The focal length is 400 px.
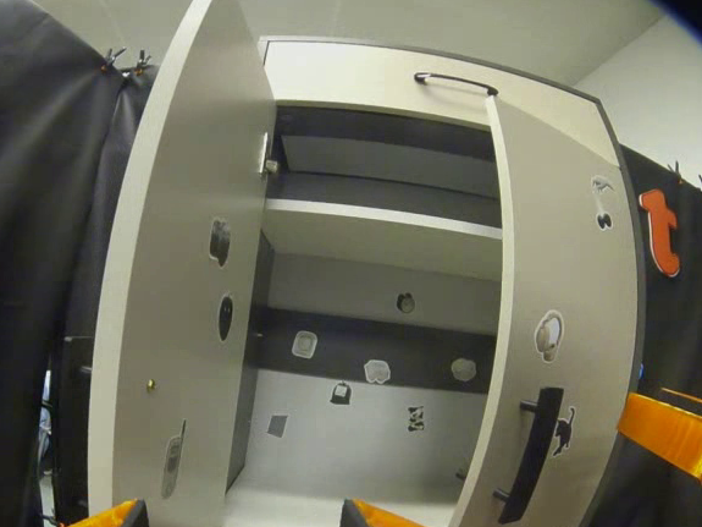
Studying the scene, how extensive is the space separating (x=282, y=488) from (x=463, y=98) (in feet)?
2.301

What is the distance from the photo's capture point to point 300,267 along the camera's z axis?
0.671 meters

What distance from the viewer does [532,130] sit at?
279 mm

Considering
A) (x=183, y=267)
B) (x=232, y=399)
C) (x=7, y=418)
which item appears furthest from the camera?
(x=7, y=418)

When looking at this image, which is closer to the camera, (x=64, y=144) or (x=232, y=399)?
(x=232, y=399)

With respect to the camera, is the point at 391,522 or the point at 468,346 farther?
the point at 468,346

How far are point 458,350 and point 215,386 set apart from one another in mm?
485

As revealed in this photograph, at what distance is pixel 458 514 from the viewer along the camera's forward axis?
202mm

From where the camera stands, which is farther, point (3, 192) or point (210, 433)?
point (3, 192)

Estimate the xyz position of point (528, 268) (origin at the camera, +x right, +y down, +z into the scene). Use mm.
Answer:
(118, -2, 241)

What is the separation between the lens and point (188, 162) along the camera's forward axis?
20.2 centimetres

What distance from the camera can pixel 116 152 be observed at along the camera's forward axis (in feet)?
2.397

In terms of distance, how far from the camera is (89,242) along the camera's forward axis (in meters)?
0.652

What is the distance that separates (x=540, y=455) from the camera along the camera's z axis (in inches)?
8.77

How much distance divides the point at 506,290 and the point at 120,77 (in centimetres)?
104.6

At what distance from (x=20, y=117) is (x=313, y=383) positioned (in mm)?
754

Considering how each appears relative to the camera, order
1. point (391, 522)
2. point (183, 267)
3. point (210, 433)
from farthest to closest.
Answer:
1. point (210, 433)
2. point (183, 267)
3. point (391, 522)

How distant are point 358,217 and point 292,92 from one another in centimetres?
20.4

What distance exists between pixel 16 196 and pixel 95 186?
0.228m

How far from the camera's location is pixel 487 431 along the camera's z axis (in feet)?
0.700

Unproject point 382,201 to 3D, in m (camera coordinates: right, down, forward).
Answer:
(0.062, -0.130, 0.711)

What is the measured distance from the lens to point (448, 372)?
0.644 metres

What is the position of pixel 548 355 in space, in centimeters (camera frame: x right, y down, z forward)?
(14.2, 6.2, 24.2)
